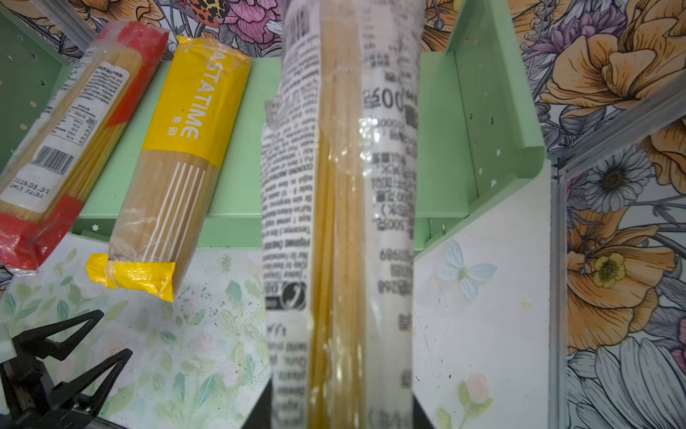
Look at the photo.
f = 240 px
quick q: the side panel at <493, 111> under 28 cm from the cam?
yep
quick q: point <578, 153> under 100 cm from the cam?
yep
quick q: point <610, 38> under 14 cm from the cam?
nope
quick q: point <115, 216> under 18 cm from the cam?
nope
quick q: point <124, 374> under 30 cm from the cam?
nope
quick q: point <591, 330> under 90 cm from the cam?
yep
